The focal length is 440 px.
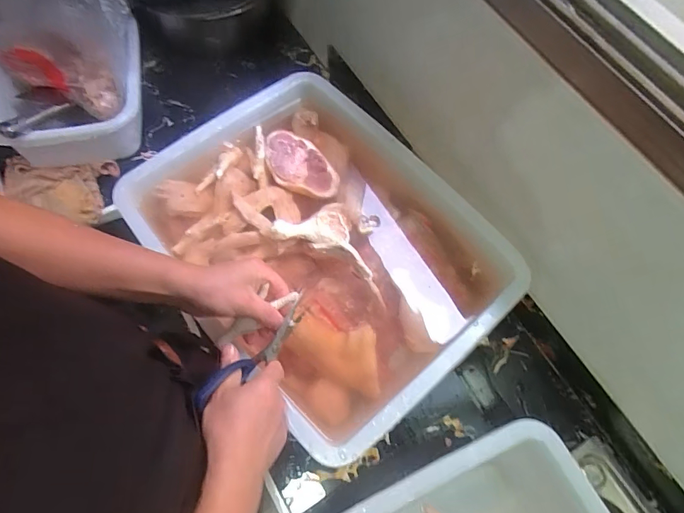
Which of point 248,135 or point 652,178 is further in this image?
point 248,135

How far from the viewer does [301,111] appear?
69.5 cm

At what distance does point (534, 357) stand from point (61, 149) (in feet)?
2.732

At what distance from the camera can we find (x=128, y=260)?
43.4 centimetres

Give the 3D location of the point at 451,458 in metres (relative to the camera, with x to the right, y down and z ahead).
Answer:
(0.126, 0.233, 0.509)

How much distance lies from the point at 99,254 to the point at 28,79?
484 millimetres

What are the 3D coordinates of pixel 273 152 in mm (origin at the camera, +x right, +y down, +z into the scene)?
(-105, -159, 666)

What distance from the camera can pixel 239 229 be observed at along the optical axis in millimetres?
645

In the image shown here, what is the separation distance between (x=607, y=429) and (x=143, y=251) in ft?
2.172

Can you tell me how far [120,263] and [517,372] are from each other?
584 millimetres

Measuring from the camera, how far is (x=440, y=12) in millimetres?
733

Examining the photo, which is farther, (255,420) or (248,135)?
(248,135)

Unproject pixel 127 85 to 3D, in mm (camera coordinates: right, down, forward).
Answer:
(-336, -268, 680)

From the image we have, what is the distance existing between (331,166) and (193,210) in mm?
223

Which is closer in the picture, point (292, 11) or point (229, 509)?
point (229, 509)

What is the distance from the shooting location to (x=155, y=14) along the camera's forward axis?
2.288ft

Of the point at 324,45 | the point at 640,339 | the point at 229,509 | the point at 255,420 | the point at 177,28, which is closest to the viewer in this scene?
the point at 229,509

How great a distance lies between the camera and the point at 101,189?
28.67 inches

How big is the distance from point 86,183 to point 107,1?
0.283m

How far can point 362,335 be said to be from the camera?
59.7cm

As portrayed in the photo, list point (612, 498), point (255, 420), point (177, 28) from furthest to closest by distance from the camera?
point (177, 28)
point (612, 498)
point (255, 420)

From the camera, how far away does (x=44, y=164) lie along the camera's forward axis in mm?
716

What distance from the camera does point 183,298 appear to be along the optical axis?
456mm
